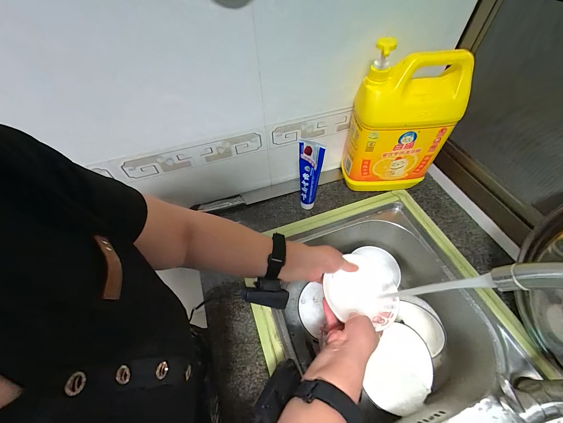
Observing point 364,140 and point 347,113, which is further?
point 347,113

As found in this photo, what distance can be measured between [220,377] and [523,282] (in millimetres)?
419

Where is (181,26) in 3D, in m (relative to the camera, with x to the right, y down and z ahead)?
(-0.145, -0.268, 0.351)

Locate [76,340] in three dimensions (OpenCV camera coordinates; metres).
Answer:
(-0.134, 0.084, 0.157)

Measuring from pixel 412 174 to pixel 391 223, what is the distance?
12.0 cm

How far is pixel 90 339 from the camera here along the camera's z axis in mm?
165

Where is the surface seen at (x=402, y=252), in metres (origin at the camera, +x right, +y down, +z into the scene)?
(0.301, 0.102, 0.602)

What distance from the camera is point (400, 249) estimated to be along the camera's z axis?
601mm

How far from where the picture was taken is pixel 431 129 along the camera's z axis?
1.503 feet

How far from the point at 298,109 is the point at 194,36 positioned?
21.4 centimetres

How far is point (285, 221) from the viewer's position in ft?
1.884

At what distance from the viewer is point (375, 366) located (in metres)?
0.469

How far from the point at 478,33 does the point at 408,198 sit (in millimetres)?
340

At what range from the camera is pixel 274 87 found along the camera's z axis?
41.6 cm

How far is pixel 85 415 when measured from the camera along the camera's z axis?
14.4 cm

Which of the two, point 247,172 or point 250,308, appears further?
point 247,172

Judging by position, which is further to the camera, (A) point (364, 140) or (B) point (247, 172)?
(B) point (247, 172)

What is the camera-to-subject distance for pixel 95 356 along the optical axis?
16.3cm

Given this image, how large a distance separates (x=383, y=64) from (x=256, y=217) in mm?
392

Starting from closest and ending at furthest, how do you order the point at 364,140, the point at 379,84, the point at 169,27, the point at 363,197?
the point at 169,27 → the point at 379,84 → the point at 364,140 → the point at 363,197

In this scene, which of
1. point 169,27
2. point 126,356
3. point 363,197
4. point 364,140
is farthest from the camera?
point 363,197

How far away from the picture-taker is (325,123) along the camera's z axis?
1.756ft

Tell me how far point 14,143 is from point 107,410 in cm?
20.8
